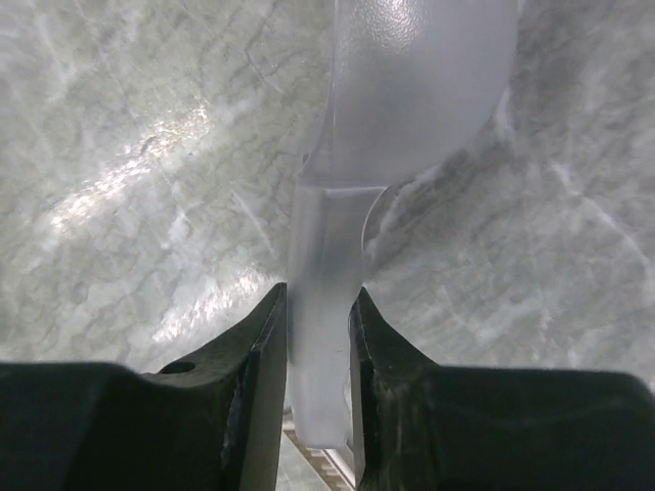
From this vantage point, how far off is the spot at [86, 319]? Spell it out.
Sixteen centimetres.

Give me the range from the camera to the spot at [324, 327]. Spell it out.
Sixteen centimetres.

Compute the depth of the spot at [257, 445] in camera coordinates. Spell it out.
Eight centimetres.

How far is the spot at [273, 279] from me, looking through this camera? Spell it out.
Sixteen centimetres.

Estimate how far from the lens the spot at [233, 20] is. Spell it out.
Twelve centimetres.

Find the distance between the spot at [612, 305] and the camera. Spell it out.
Seventeen centimetres.

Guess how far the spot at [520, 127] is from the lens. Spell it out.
Fourteen centimetres.

